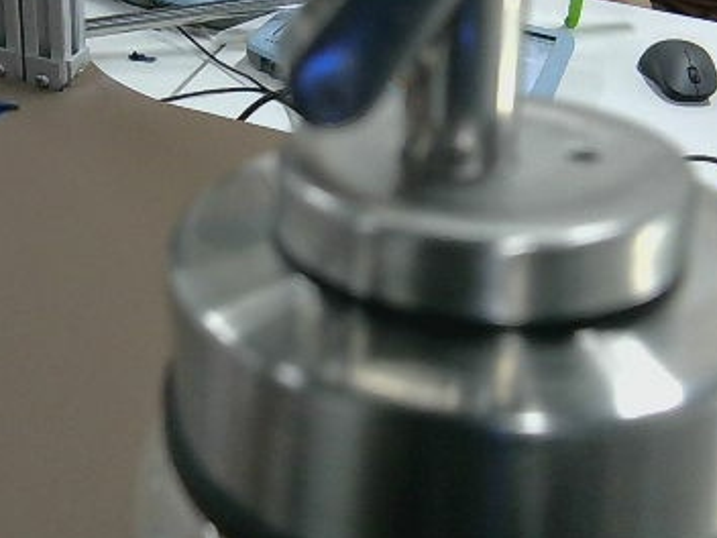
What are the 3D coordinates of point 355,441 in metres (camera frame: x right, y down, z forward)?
(-0.001, 0.026, 0.144)

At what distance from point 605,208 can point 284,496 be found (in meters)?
0.069

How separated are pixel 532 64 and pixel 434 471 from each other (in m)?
0.849

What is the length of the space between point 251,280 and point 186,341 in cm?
1.5

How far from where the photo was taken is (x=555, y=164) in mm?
167

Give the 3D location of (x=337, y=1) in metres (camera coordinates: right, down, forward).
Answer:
(-0.003, -0.039, 0.134)

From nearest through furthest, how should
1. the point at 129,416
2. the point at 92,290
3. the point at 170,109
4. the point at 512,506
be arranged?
the point at 512,506 → the point at 129,416 → the point at 92,290 → the point at 170,109

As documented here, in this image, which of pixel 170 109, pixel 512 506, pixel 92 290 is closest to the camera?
pixel 512 506

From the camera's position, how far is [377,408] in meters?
0.143

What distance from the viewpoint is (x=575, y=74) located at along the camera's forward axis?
3.279ft

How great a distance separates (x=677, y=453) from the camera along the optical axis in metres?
0.151

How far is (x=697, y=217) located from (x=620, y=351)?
47mm

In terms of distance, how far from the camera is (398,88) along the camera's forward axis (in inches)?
6.04

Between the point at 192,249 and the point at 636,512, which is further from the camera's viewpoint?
the point at 192,249

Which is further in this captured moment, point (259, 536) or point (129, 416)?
point (129, 416)

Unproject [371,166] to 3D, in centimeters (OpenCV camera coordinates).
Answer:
(0.2, -1.8, 16.3)

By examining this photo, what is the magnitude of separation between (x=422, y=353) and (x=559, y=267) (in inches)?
0.98

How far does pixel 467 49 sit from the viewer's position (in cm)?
14.9

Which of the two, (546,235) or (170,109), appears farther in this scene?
(170,109)

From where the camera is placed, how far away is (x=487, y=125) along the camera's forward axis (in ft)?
0.511

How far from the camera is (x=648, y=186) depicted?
0.161m

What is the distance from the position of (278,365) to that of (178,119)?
493mm

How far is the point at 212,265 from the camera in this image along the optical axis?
16.7 centimetres
